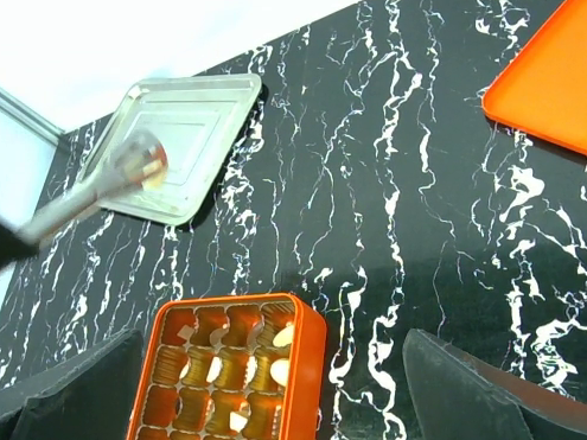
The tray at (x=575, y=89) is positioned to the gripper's right.
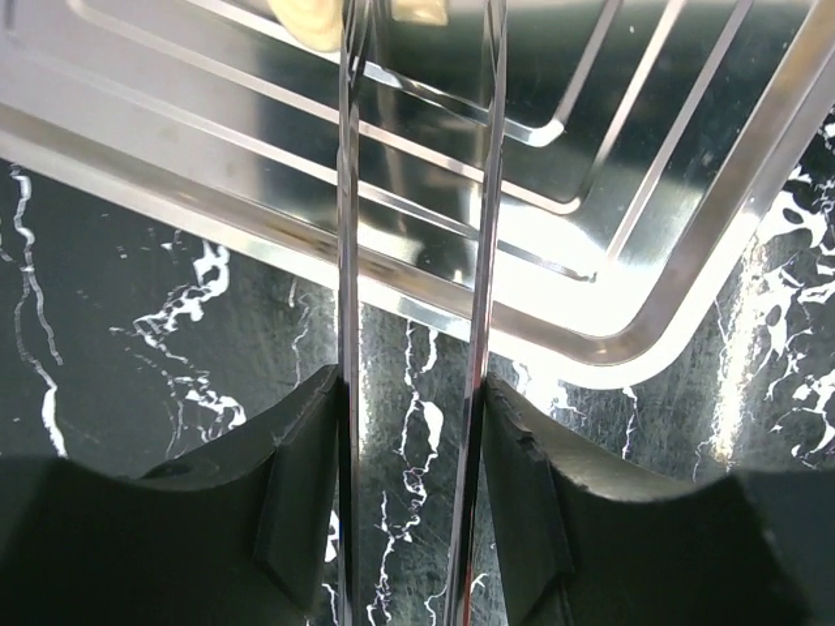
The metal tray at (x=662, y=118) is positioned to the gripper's right.
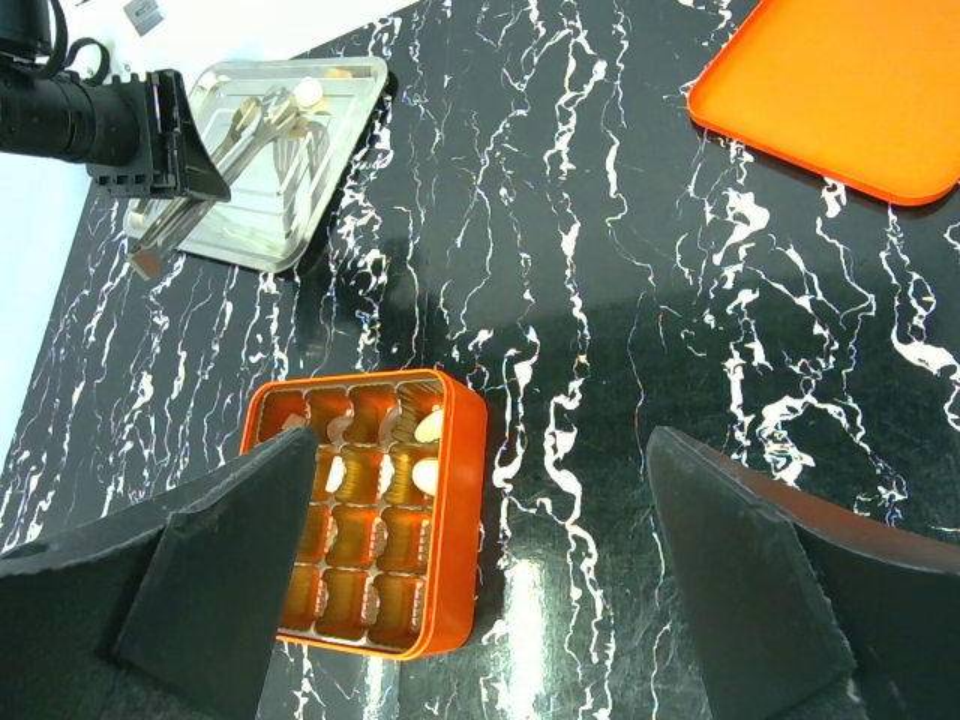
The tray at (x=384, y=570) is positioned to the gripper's left.
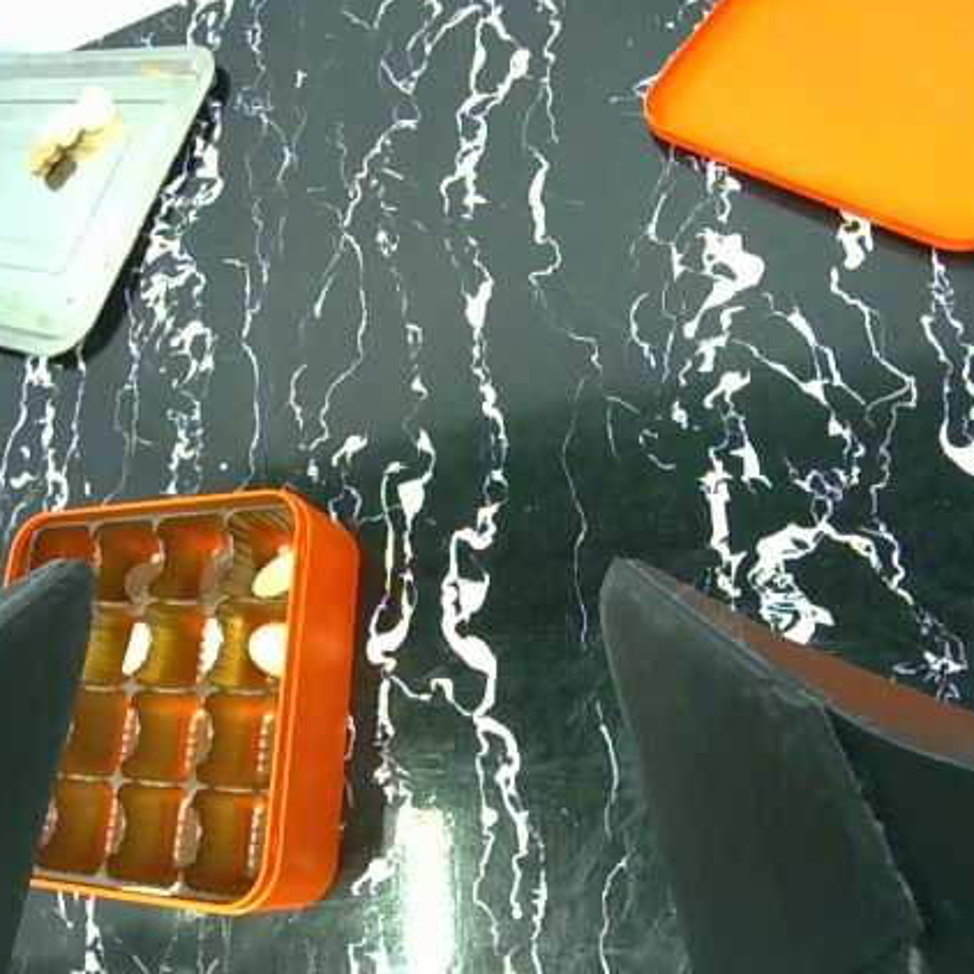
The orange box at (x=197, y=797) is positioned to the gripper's left.
